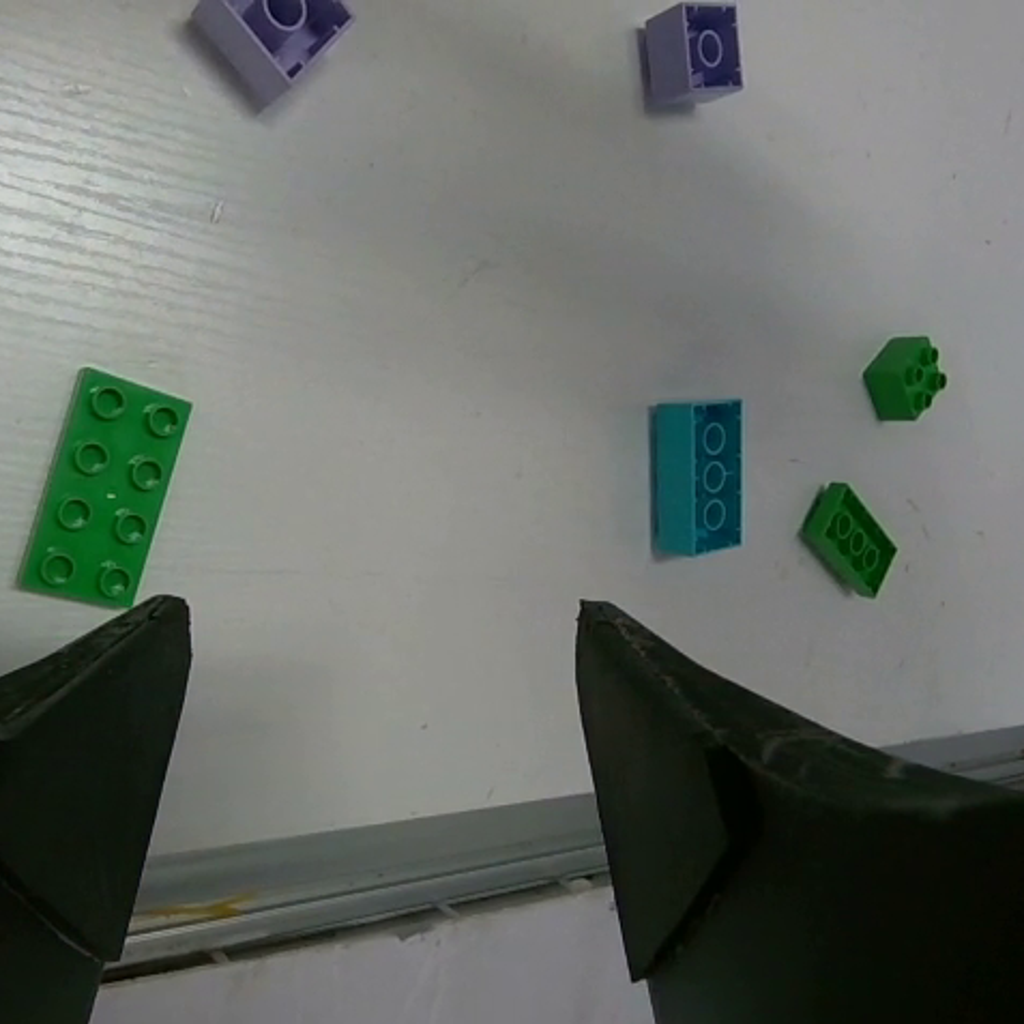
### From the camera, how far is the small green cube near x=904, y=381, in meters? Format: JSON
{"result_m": 0.425}

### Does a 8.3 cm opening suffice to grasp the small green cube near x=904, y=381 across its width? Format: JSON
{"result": true}

